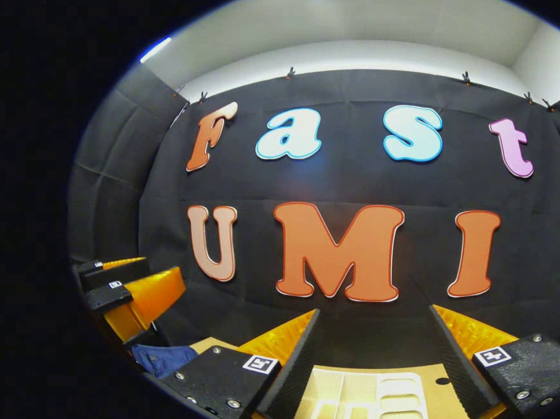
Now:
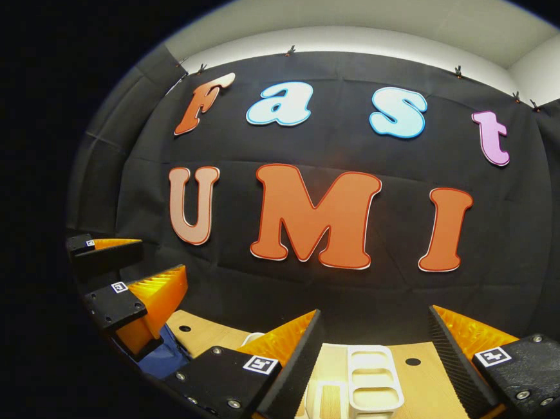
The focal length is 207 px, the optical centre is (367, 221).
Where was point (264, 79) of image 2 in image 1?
[269, 107]
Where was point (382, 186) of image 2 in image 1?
[404, 217]
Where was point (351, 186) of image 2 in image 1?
[373, 221]
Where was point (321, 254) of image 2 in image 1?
[347, 290]
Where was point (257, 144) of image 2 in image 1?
[271, 180]
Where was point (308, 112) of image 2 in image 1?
[318, 142]
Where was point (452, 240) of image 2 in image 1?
[482, 263]
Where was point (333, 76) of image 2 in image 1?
[338, 98]
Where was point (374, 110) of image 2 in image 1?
[388, 133]
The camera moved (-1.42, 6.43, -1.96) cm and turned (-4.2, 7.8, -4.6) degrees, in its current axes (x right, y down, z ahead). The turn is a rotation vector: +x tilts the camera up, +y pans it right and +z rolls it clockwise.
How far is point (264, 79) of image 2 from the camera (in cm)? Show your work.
Same point in image 1: (269, 107)
Lens distortion: too large to triangulate
Depth ~ 52.8 cm
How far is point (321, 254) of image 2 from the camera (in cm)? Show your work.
Same point in image 1: (347, 290)
Lens distortion: too large to triangulate
Depth ~ 58.9 cm
